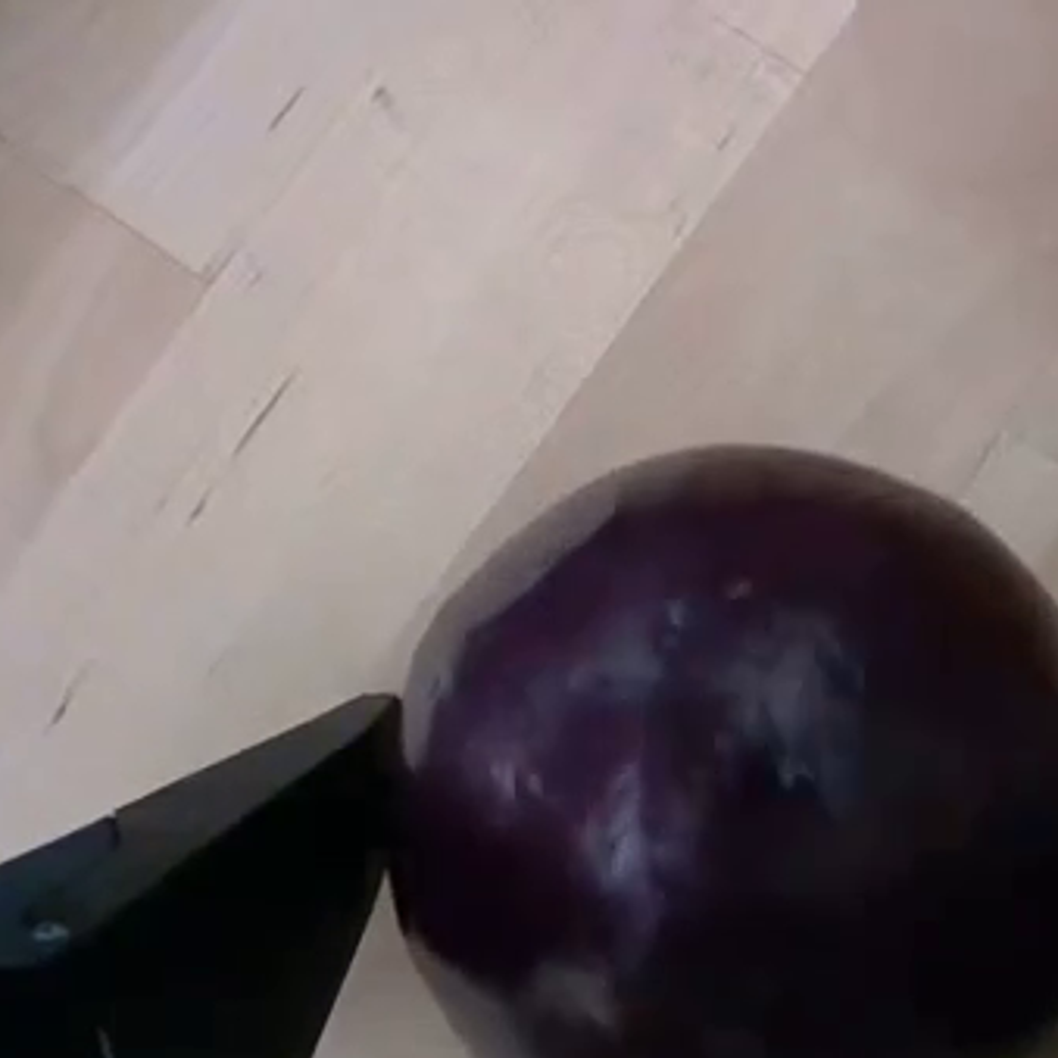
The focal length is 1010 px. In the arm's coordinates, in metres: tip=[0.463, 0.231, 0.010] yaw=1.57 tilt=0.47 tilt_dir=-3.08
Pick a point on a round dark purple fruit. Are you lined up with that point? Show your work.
Round dark purple fruit: pixel (756, 778)
Going straight down, the gripper lands at: (766, 748)
Error right in the picture ≈ -0.003 m
Error up in the picture ≈ 0.000 m
Picture right, in the arm's axes = (cos(yaw), sin(yaw)) = (cos(1.57), sin(1.57)) = (0.001, 1.000)
Picture up, in the arm's axes = (-sin(yaw), cos(yaw)) = (-1.000, 0.001)
Move = error right × picture right + error up × picture up = -0.003 × (0.001, 1.000) + 0.000 × (-1.000, 0.001) = (0.000, -0.003) m
Target = tip + move = (0.463, 0.231) + (0.000, -0.003) = (0.463, 0.228) m
Length of the move = √(0.000² + (-0.003)²) = 0.003 m
Lined up (within 0.02 m)? 0.003 < 0.02, so yes
